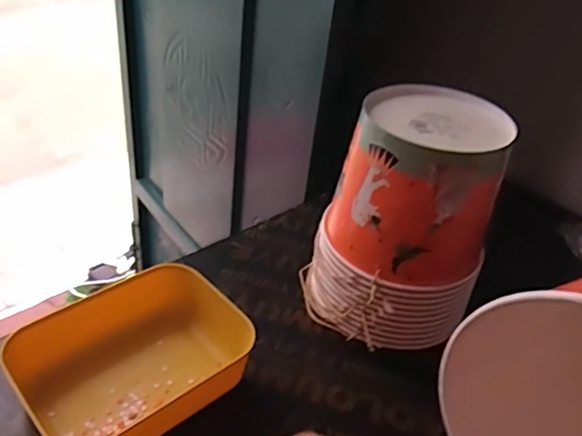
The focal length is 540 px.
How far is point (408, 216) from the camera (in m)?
0.458
